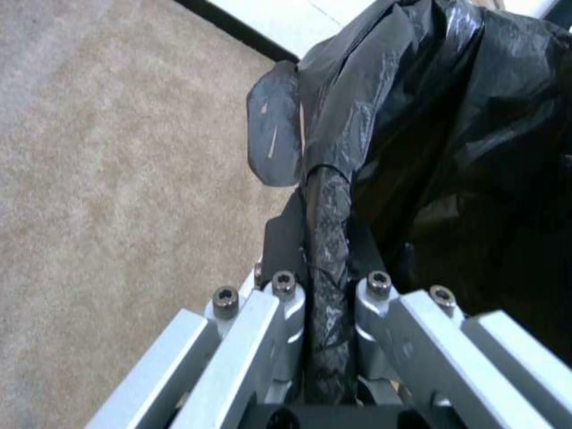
Question: What is the distance between the camera and the surface at (171, 72)? Roughly is fine.
Answer: roughly 784 millimeters

Question: Of the two, the surface at (372, 61) and the surface at (475, 74), which one is farther back?
Answer: the surface at (475, 74)

Question: Could you check if the surface at (457, 158) is closer to the camera than 250 millimeters? Answer yes or no.
Answer: yes

Question: What's the as-the-crow-flies distance from the surface at (77, 47) to the surface at (475, 74)? Roughly is fine.
Answer: roughly 826 millimeters

Question: Which is further off, the surface at (77, 47) or the surface at (409, 167)?
Answer: the surface at (77, 47)

